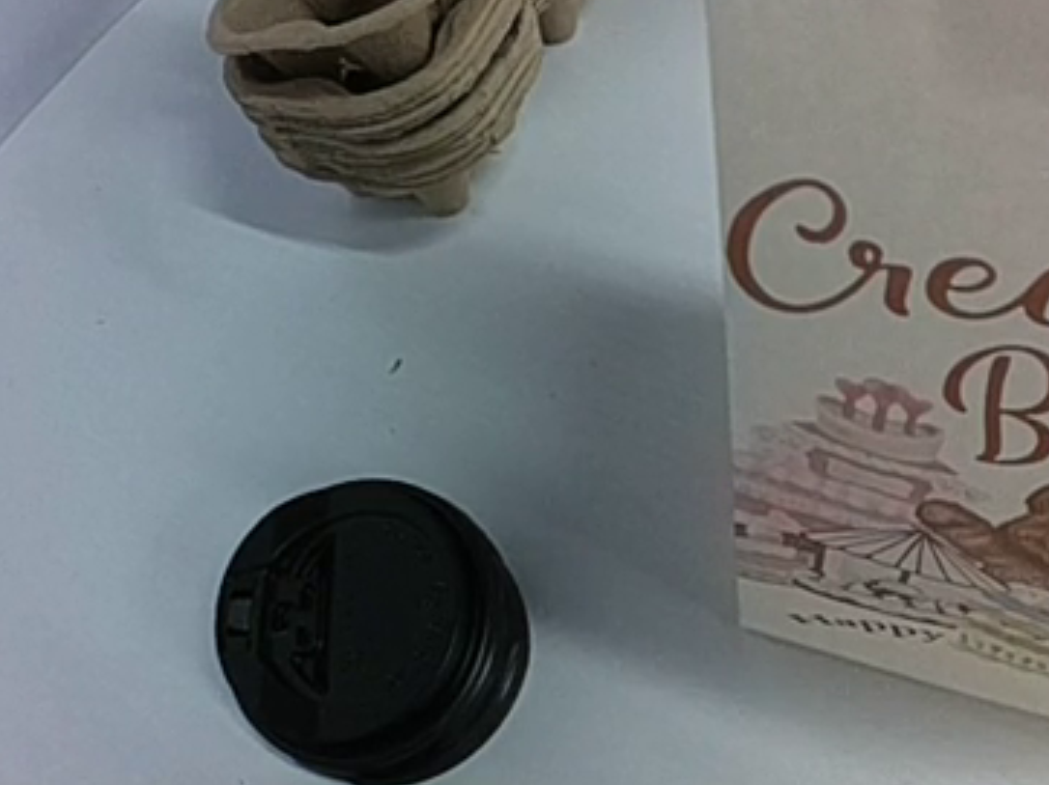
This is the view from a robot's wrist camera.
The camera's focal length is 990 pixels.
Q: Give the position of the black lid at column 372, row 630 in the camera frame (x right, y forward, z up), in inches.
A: -1.6, 10.6, -2.9
